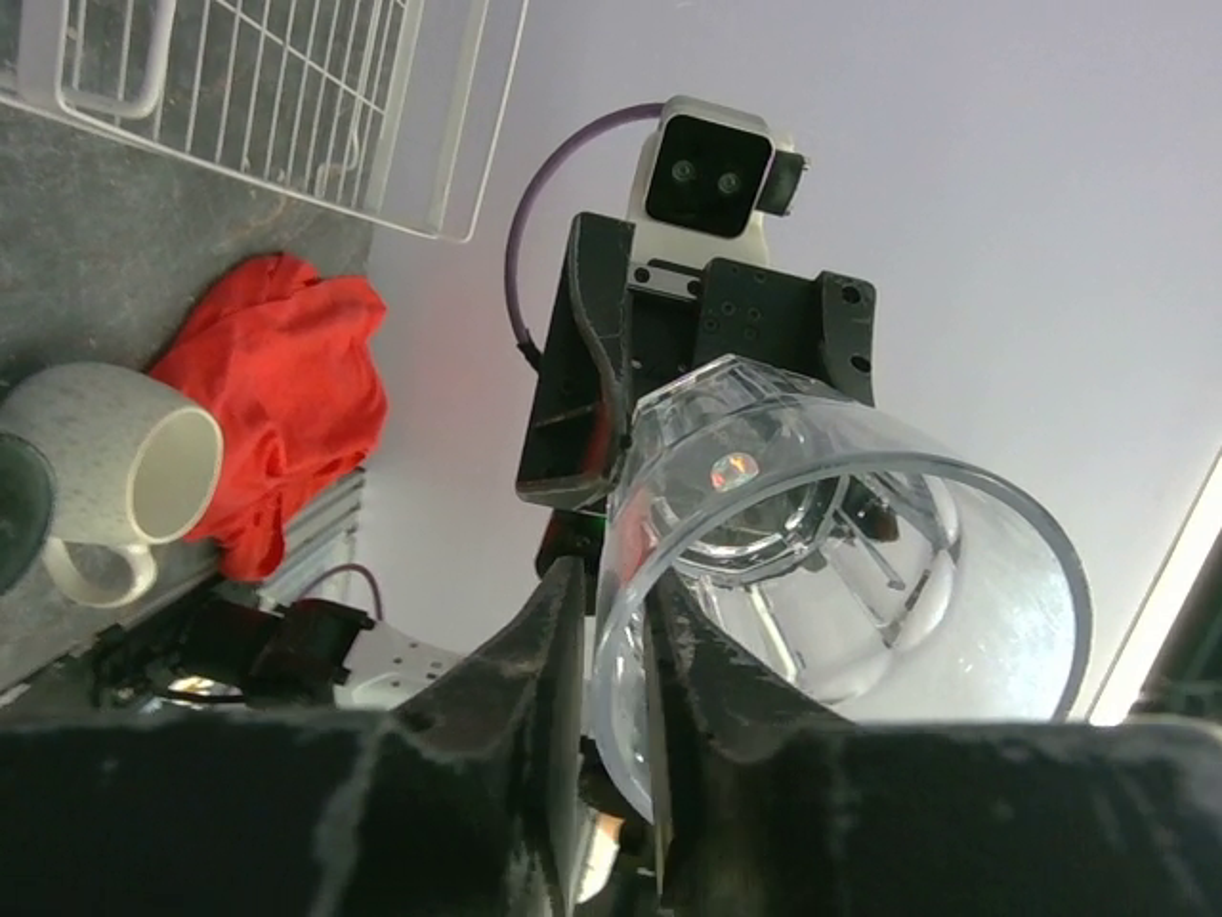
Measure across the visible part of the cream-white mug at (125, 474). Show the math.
Real size ~ 12.0 cm
Opposite edges: (90, 363), (157, 574)
Size in pixels = sqrt((157 - 90)**2 + (574 - 363)**2) = 221 px
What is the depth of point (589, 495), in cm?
20.9
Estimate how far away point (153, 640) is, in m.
0.55
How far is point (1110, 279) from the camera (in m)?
0.76
